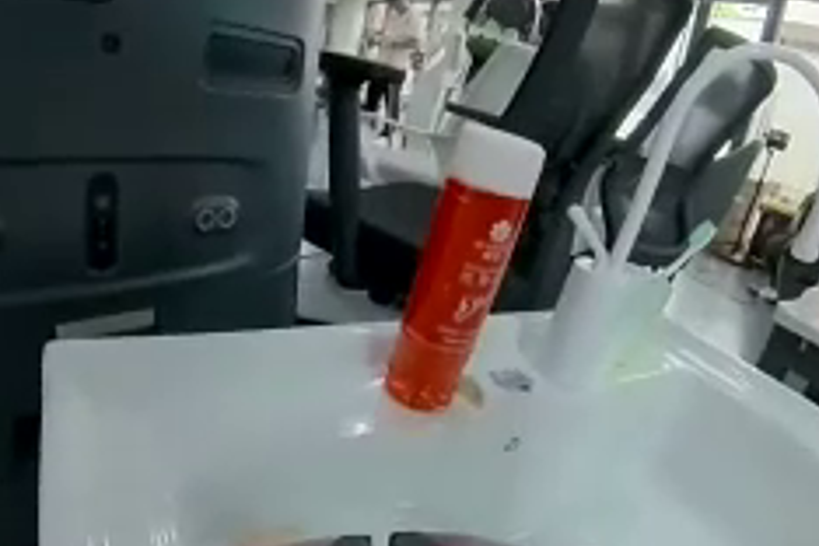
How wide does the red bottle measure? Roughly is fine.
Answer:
2 in
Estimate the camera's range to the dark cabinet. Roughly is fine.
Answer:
14 in
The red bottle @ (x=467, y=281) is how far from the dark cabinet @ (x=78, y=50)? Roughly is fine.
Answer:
14 in
